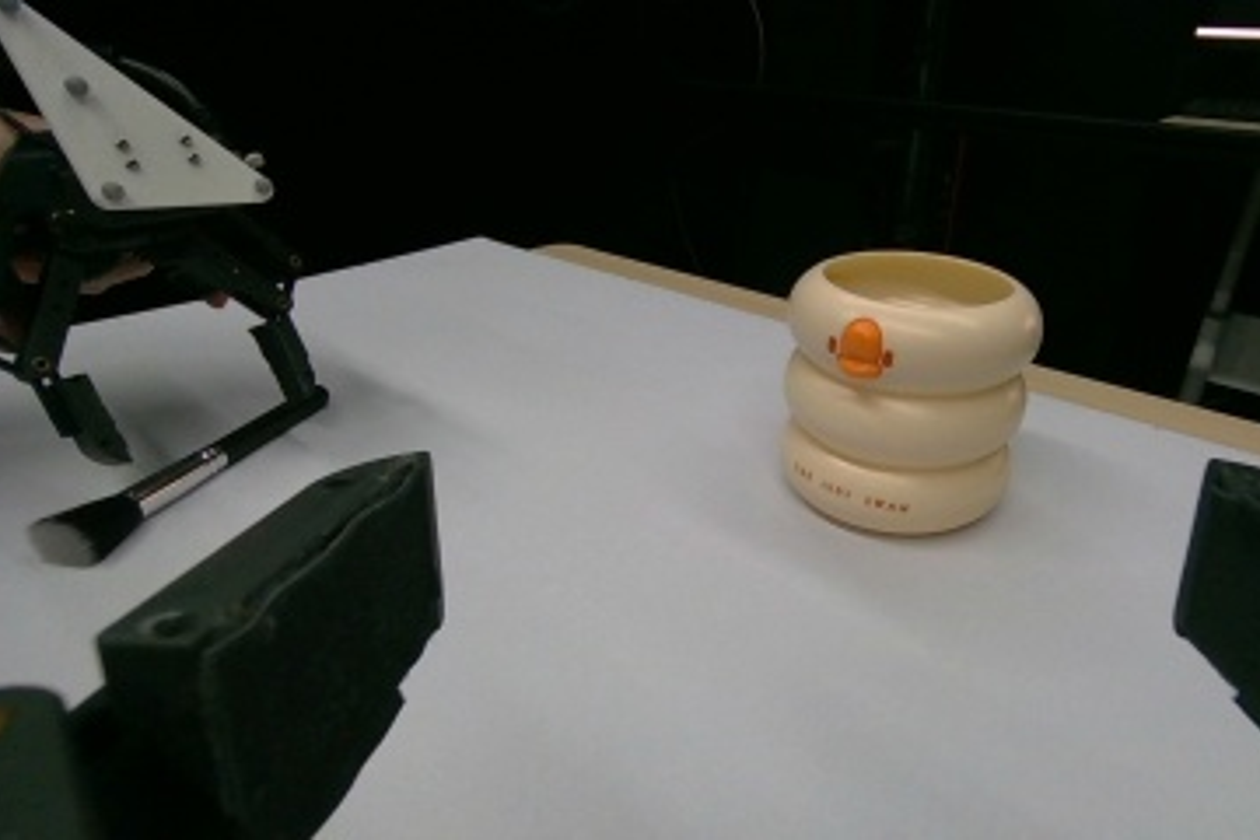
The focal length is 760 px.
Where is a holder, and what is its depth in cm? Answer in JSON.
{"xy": [908, 397], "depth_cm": 28.5}
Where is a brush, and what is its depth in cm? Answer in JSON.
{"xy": [162, 481], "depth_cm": 32.1}
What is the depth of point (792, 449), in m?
0.329
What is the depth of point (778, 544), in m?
0.311
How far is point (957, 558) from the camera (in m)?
0.305
